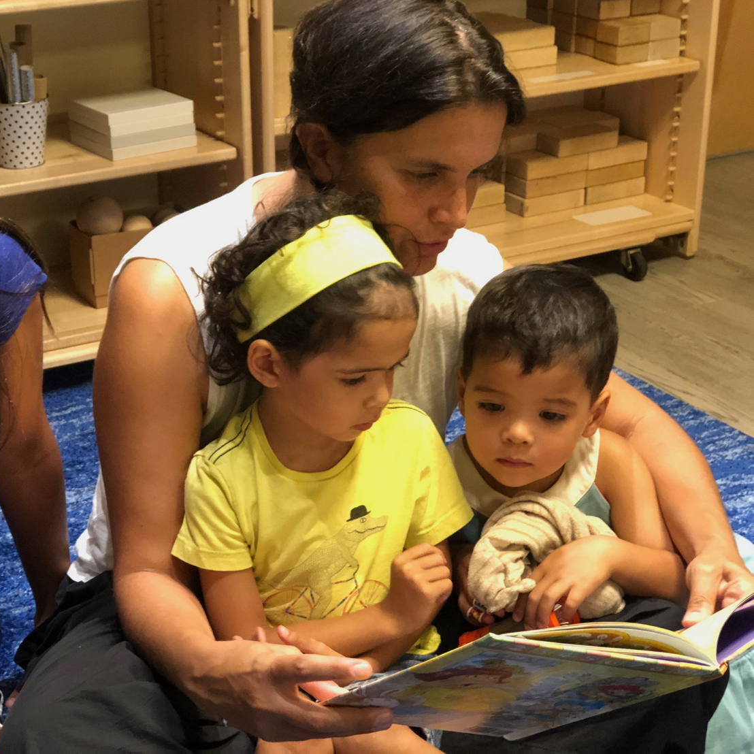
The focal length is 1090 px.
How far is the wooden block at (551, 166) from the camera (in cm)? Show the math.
Edge pixels: (506, 164), (587, 164)
Real span ≈ 21.8 cm
Span in the image = 587 - 506 = 81 px
Depth = focal length × real span / span in the image = 1090 × 21.8 / 81 = 293.4 cm
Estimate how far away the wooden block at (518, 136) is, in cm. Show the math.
Edge pixels: (501, 138), (536, 138)
Real span ≈ 9.6 cm
Span in the image = 536 - 501 = 35 px
Depth = focal length × real span / span in the image = 1090 × 9.6 / 35 = 299.0 cm
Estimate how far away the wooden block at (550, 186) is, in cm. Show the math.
Edge pixels: (505, 186), (585, 183)
Real span ≈ 22.0 cm
Span in the image = √((585 - 505)² + (186 - 183)²) = 80 px
Depth = focal length × real span / span in the image = 1090 × 22.0 / 80 = 299.8 cm
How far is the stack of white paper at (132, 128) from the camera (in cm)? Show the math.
Edge pixels: (70, 133), (193, 115)
Real span ≈ 26.9 cm
Span in the image = √((193 - 70)² + (133 - 115)²) = 124 px
Depth = focal length × real span / span in the image = 1090 × 26.9 / 124 = 236.5 cm
